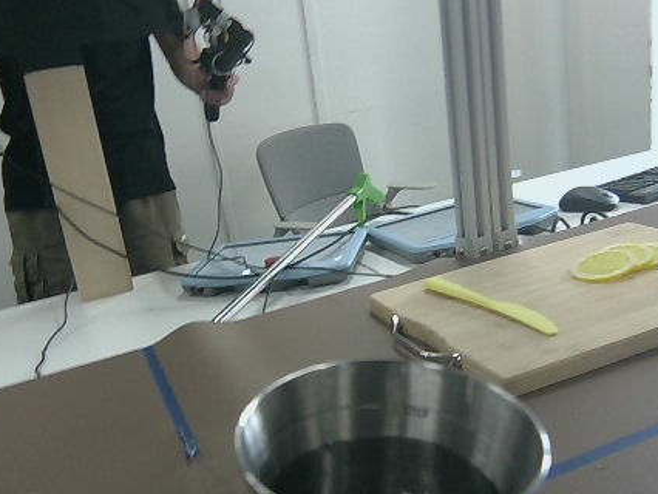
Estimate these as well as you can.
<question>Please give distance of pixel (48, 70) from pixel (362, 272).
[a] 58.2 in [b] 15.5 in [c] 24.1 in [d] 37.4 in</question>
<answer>c</answer>
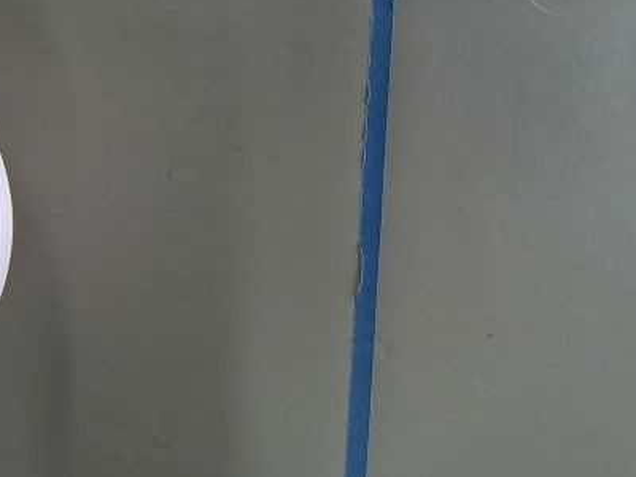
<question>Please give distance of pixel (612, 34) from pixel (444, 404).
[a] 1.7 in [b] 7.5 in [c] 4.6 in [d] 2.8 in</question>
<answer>b</answer>
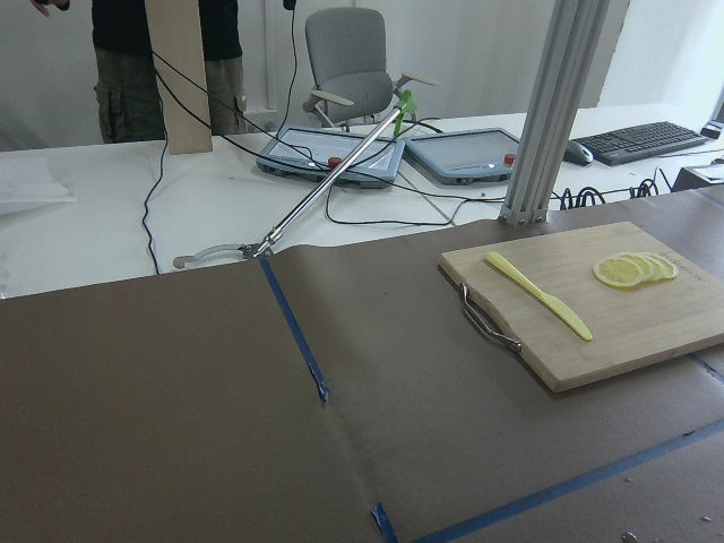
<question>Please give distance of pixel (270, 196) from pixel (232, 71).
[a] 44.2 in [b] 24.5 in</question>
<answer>b</answer>
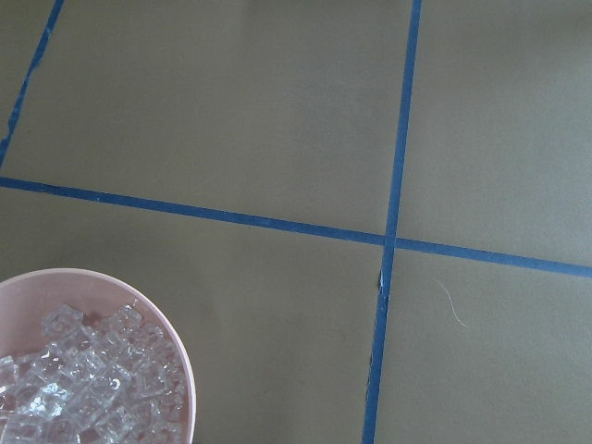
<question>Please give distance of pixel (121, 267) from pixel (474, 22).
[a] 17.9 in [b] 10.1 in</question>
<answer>a</answer>
